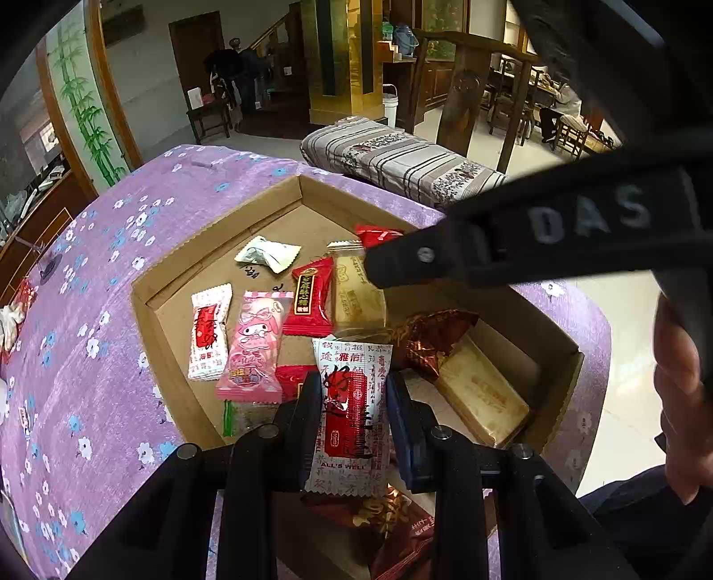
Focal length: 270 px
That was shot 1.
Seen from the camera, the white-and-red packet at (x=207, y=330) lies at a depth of 180 mm.
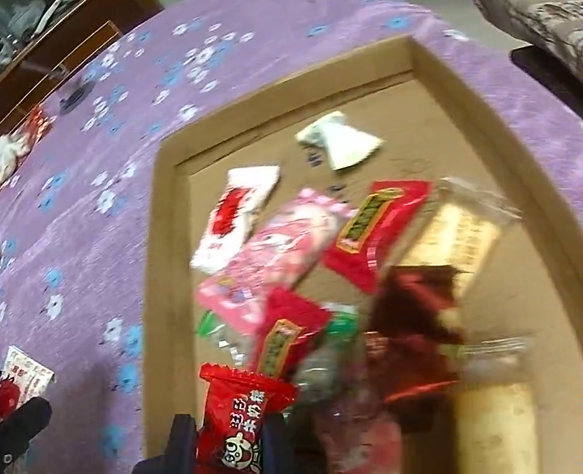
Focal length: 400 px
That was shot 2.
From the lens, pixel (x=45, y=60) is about 1004 mm away.
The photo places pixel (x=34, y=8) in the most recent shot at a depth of 1037 mm.
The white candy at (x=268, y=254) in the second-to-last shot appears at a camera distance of 215 mm.
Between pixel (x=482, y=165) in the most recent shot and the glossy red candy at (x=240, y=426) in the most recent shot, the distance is 193 mm.
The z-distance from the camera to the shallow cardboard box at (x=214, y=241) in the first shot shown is 232 mm.
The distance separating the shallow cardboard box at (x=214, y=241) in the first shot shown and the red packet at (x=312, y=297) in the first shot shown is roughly 125 mm.
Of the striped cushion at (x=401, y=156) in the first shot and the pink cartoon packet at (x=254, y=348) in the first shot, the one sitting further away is the striped cushion.
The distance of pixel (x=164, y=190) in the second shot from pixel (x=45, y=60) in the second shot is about 1121 mm.
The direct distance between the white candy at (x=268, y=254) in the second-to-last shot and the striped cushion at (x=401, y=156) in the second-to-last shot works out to 589 mm.
